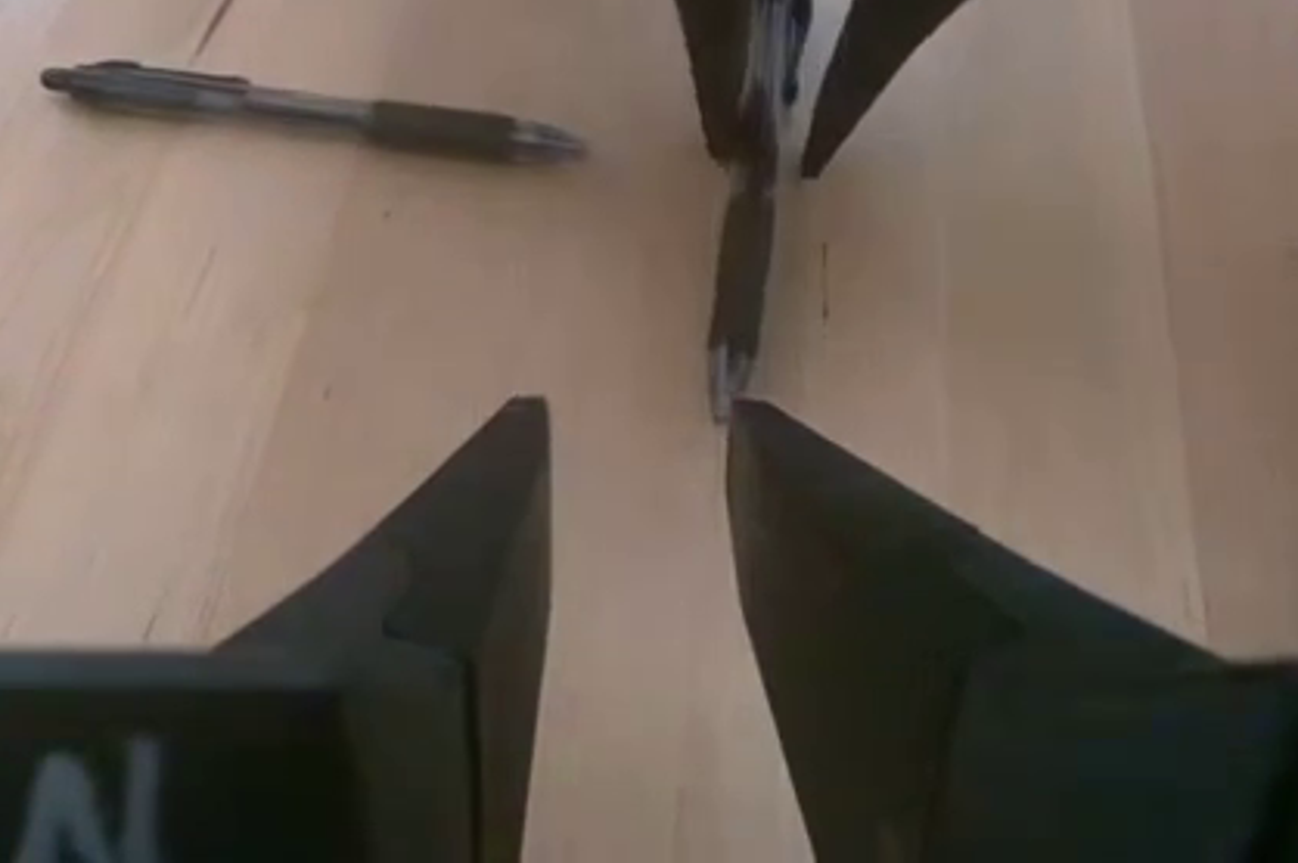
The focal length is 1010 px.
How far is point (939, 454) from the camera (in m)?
0.207
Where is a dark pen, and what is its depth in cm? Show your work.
Position in the image: (411, 128)
Opposite edges: (41, 76), (586, 151)
Size in pixels = sqrt((586 - 41)^2 + (151 - 76)^2) = 550 px
Real size: about 14.1 cm
Depth = focal length * real size / size in pixels = 1010 * 14.1 / 550 = 25.9 cm
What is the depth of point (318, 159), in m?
0.248
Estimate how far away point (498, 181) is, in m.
0.243
